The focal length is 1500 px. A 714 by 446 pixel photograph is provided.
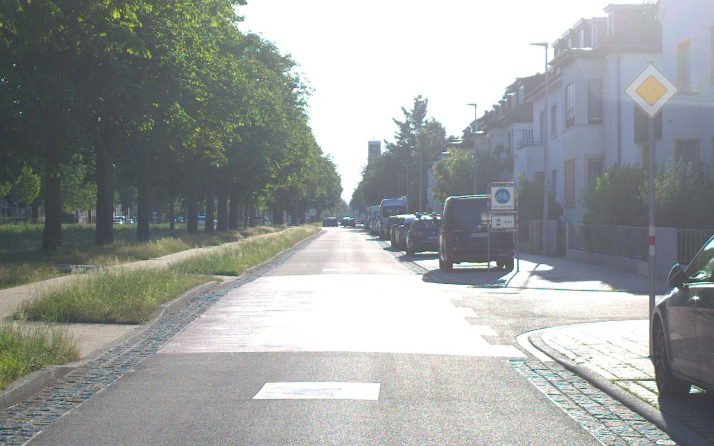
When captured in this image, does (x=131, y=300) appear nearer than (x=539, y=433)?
No

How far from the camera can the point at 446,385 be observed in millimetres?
13051

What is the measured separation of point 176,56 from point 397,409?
32.2m

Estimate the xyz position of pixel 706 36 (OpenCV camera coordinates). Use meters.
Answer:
(9.78, -5.18, 41.88)

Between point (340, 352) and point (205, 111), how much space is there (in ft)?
112

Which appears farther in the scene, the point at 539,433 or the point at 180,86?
the point at 180,86

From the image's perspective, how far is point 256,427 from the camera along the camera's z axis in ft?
34.1

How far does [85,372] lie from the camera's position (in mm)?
14148

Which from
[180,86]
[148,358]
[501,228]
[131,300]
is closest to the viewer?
[148,358]

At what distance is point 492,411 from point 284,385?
87.3 inches

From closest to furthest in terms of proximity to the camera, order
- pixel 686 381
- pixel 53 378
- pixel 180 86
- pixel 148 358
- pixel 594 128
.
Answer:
1. pixel 686 381
2. pixel 53 378
3. pixel 148 358
4. pixel 180 86
5. pixel 594 128

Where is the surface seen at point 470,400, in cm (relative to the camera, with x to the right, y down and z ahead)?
(91, 141, 1194)

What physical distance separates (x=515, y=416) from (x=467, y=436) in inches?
48.4

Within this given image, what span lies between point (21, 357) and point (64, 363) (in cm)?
130

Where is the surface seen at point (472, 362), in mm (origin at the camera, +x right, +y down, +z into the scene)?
(1184, 1428, 15358)

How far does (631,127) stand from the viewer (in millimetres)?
54759

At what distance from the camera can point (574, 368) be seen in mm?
15064

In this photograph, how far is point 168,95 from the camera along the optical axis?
4151 cm

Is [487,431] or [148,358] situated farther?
[148,358]

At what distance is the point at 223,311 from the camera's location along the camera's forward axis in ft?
72.9

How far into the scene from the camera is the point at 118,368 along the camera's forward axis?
47.7ft

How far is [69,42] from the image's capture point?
36.9 m

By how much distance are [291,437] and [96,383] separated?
3.91 metres
